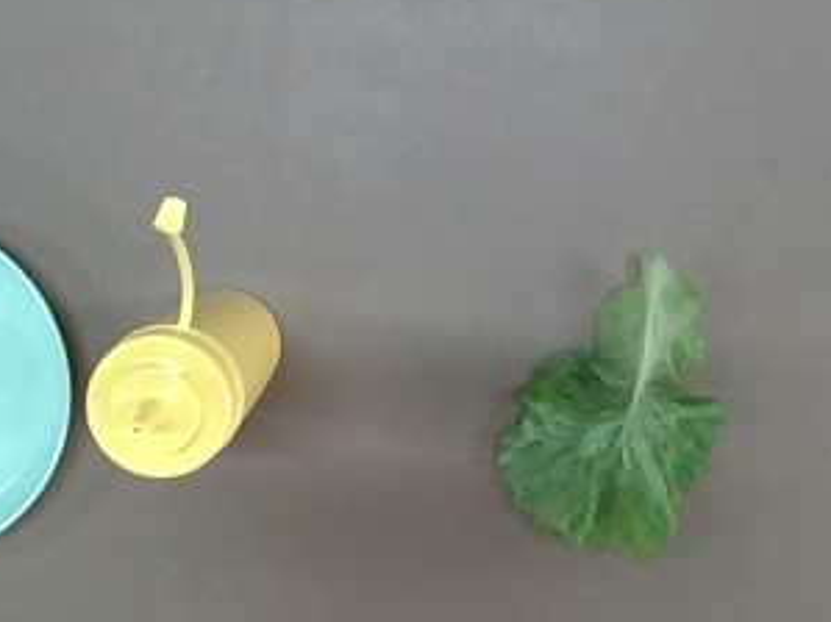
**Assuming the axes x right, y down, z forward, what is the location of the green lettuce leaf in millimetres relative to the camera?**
(110, 94, 597)

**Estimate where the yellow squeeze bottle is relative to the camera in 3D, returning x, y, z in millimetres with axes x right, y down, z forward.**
(-98, 49, 438)

